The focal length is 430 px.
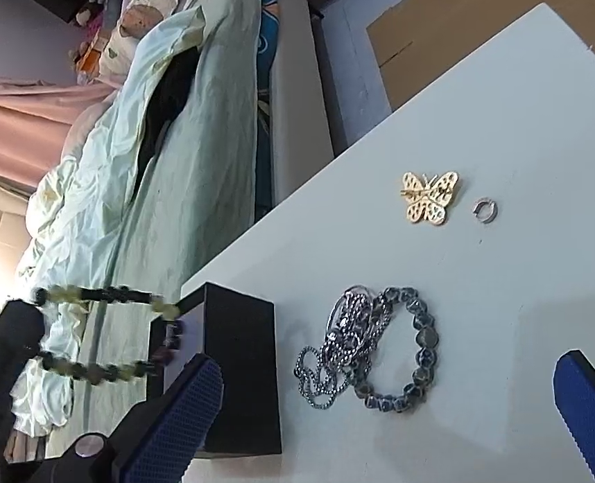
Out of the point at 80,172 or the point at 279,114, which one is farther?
the point at 80,172

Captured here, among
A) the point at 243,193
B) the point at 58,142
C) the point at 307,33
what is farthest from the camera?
the point at 58,142

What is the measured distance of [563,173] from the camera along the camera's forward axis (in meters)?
0.17

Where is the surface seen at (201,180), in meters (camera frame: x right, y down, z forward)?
(-0.143, -0.088, 0.614)

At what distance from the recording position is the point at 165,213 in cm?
64.1

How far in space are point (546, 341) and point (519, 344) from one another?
0.01 metres

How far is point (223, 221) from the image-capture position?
1.970 ft

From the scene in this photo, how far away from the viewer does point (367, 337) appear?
9.54 inches

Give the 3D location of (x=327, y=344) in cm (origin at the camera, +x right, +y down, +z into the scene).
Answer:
(1.8, 6.5, 26.6)

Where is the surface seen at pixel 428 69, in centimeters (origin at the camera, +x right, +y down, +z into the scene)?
(30.6, -42.4, 94.9)

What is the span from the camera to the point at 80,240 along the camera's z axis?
2.804ft

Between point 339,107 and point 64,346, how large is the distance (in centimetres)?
99.5

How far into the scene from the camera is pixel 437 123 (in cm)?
25.2

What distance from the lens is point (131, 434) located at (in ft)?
0.27

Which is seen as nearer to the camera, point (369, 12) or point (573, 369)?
point (573, 369)

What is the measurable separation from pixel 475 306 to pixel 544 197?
0.06 metres

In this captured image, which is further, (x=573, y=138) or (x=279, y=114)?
(x=279, y=114)

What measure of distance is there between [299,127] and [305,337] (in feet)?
2.22

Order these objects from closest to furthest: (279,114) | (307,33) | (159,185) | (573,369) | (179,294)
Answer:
(573,369) < (179,294) < (159,185) < (279,114) < (307,33)

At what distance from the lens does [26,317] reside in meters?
0.15

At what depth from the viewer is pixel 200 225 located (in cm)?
56.5

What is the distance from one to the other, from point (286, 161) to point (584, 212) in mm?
660
